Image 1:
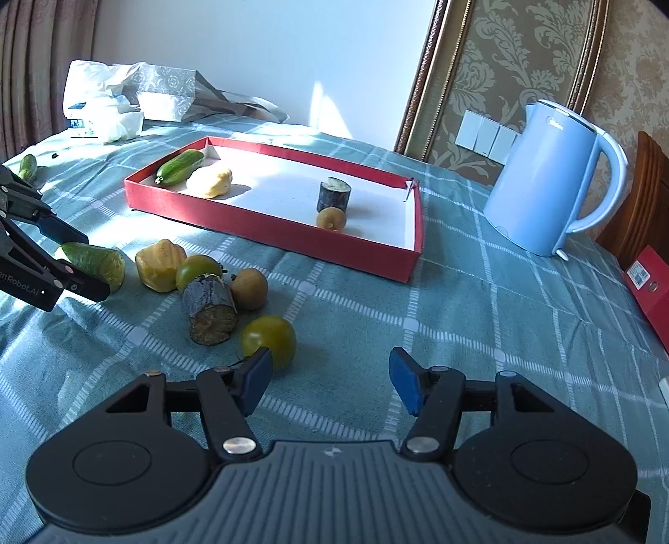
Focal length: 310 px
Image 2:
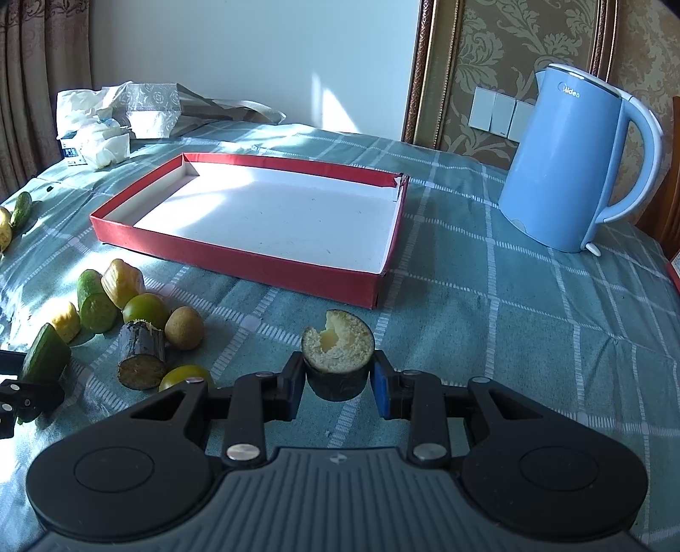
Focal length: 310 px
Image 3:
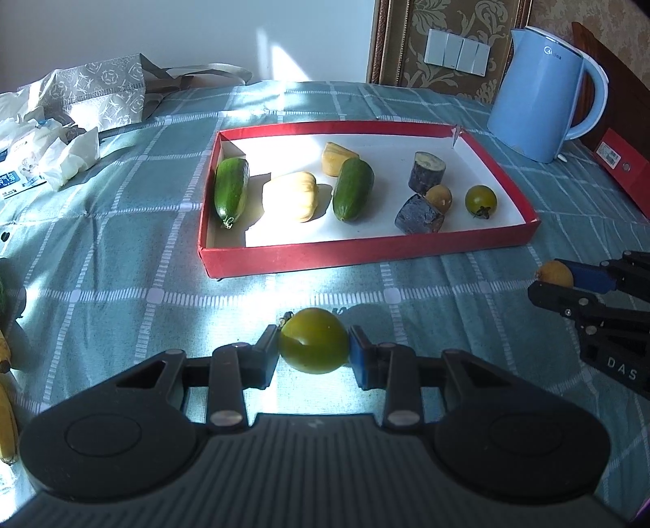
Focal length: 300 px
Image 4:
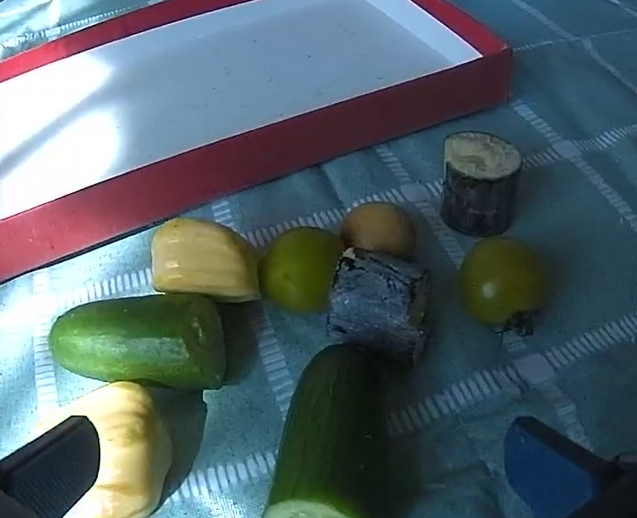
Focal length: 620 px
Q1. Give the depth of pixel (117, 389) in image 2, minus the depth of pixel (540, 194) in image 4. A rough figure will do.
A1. -109 millimetres

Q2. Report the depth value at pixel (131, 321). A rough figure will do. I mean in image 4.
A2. approx. 209 millimetres

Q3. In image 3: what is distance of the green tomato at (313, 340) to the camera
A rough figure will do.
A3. approx. 133 millimetres

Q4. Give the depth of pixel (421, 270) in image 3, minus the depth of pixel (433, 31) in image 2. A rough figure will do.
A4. -208 millimetres

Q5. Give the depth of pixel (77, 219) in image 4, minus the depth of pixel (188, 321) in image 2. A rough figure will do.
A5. 65 millimetres

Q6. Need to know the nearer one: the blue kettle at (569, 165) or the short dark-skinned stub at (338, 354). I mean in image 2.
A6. the short dark-skinned stub

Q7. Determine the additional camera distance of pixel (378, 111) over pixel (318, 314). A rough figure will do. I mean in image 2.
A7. approx. 438 millimetres

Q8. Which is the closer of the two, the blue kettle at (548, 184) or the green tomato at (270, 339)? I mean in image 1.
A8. the green tomato

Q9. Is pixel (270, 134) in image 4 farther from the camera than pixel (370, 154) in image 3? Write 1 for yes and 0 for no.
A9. 0

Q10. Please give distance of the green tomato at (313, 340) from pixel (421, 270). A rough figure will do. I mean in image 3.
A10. approx. 143 millimetres

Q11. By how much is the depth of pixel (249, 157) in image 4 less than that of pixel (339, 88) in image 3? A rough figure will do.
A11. 223 millimetres

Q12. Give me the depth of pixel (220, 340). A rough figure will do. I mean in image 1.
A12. approx. 199 millimetres

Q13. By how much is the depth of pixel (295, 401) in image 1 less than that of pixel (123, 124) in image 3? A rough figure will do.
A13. 196 millimetres

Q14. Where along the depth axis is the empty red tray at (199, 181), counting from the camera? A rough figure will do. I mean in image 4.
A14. approx. 278 millimetres

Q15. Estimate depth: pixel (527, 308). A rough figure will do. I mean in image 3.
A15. approx. 219 millimetres

